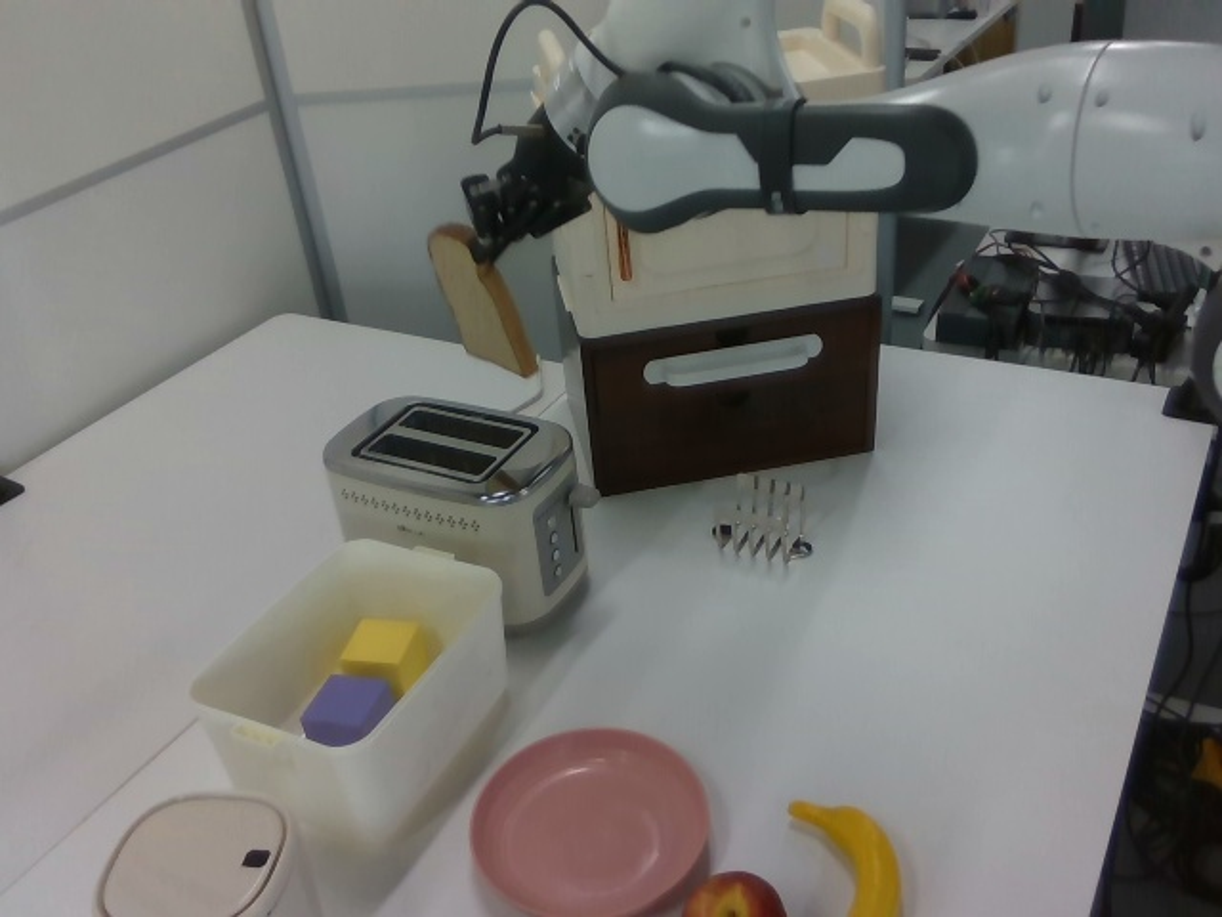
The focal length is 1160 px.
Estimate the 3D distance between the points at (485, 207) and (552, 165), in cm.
7.4
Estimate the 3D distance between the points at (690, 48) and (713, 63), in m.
0.020
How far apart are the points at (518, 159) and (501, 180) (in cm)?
2.5
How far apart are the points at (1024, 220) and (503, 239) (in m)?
0.487
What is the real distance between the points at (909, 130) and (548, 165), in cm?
33.8
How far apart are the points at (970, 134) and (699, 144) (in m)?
0.162
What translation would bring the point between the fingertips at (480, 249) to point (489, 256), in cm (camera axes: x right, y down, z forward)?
0.9, 0.7, -0.3
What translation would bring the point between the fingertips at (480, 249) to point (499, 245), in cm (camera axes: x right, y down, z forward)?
1.9, -0.1, -1.5
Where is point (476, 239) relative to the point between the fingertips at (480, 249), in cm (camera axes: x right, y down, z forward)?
0.0, -0.4, -2.6
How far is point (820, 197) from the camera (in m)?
0.695
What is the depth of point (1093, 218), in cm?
64.8
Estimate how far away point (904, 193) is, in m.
0.669
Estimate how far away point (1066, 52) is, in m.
0.651
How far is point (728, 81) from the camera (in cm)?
78.4
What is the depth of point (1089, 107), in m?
0.625
